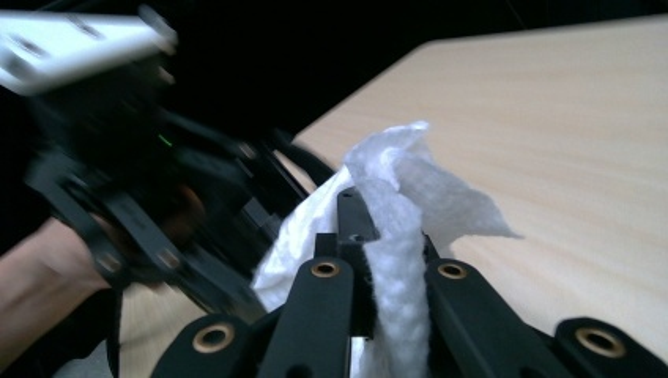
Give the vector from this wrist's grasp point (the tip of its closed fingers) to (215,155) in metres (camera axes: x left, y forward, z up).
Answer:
(0.073, 0.072, 0.027)

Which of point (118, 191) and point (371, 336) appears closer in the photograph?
point (371, 336)

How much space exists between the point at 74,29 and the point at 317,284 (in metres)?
0.138

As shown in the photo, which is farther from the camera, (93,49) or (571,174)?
(571,174)

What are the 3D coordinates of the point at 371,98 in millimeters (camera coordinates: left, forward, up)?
(-58, 516, 139)

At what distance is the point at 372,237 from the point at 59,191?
0.482ft

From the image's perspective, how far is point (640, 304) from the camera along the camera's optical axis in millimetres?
163

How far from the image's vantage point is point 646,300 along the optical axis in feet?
0.536

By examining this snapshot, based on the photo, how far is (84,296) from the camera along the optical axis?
0.769 feet

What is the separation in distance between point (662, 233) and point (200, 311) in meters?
0.331

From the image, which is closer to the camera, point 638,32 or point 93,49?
point 93,49

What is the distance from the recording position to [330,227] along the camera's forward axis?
98mm

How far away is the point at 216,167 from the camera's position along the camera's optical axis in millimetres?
172

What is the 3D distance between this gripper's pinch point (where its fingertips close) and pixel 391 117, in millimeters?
345

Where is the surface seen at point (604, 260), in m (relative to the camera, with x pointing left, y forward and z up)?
(-0.149, 0.186, -0.039)

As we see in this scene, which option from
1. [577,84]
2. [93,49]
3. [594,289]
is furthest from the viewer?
[577,84]

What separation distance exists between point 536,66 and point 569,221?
0.237 meters

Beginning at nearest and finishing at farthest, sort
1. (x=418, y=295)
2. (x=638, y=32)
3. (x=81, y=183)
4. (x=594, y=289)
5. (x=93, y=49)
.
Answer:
1. (x=418, y=295)
2. (x=93, y=49)
3. (x=81, y=183)
4. (x=594, y=289)
5. (x=638, y=32)

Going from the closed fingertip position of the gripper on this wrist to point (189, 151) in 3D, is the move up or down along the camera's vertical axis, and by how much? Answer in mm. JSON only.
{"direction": "up", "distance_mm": 28}

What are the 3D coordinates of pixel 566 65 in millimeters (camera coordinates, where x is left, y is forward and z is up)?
(-241, 349, 129)

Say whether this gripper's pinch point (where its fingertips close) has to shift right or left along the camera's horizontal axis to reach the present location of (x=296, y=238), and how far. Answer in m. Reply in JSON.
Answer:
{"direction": "left", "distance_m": 0.020}

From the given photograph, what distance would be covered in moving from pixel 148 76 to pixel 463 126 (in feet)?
0.958

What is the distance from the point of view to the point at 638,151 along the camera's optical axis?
230 mm

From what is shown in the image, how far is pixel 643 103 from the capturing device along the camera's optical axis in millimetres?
262

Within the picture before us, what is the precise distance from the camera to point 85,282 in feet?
0.698

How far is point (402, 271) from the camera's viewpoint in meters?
0.070

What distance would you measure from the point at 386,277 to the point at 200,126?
153 mm
